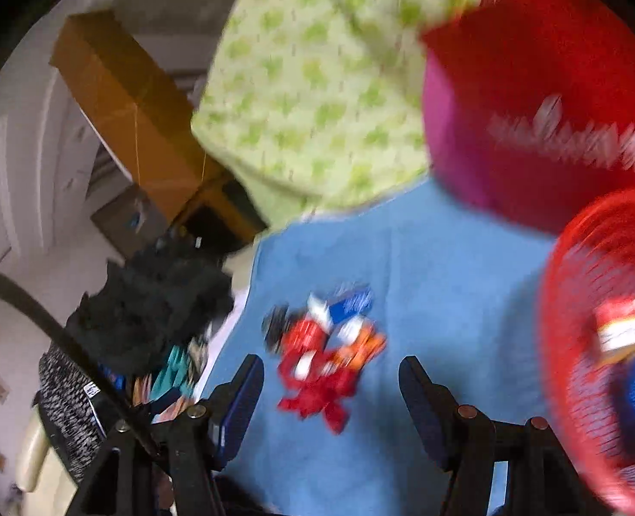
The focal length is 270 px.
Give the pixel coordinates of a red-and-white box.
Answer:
[629,325]

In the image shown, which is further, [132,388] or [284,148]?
[284,148]

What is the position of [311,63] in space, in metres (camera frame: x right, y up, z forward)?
(-0.035, 0.795, 0.857)

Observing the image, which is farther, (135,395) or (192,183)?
(192,183)

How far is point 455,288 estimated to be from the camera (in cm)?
34.6

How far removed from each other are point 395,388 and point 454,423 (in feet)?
0.827

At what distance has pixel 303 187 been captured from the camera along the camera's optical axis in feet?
3.373

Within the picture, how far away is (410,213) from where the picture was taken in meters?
0.615

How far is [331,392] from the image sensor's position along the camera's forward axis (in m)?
0.311

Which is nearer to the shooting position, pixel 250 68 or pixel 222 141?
pixel 250 68

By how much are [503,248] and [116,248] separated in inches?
198.75

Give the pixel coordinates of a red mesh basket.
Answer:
[581,287]

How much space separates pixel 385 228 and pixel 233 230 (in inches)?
32.64

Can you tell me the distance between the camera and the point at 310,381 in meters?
0.337

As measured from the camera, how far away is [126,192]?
3.758 m

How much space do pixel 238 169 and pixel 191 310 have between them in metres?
0.725

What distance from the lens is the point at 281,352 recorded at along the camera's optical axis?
0.487m

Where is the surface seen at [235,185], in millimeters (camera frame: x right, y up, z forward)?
(-411, 372, 1258)

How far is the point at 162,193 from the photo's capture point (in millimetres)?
1186
